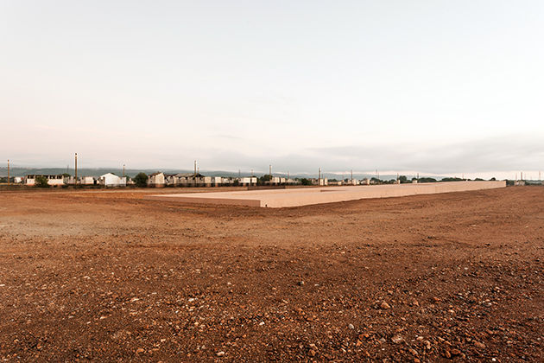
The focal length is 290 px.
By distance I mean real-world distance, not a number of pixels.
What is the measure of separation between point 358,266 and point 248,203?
41.5ft

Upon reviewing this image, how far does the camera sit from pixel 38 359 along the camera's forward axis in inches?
103

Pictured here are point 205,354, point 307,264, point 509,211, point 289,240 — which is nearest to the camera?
point 205,354

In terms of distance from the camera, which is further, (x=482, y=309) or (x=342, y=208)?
(x=342, y=208)

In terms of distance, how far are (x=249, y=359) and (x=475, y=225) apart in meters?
11.0

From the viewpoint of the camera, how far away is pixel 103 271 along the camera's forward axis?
4.99 m

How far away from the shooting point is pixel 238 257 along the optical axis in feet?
19.6

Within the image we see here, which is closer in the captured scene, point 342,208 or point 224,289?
point 224,289

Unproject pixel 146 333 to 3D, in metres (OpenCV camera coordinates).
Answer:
(-1.33, 1.60, 3.04)

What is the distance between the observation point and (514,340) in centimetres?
291

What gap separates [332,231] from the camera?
9391mm

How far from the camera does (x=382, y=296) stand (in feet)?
13.2

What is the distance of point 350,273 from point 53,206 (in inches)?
734

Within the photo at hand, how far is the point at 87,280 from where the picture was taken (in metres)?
4.56

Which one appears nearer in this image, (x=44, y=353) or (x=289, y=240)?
(x=44, y=353)

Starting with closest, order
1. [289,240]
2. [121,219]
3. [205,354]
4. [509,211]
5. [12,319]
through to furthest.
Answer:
[205,354]
[12,319]
[289,240]
[121,219]
[509,211]

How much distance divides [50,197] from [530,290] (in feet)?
101

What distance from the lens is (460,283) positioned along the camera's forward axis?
180 inches

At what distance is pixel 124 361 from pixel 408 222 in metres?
11.2

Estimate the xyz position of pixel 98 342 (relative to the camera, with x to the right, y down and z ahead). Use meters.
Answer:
(-1.73, 1.60, 2.87)

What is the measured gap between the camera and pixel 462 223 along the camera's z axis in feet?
36.4

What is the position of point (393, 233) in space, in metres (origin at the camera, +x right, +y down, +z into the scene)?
(3.77, 1.62, 8.96)

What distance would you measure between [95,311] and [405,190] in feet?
107
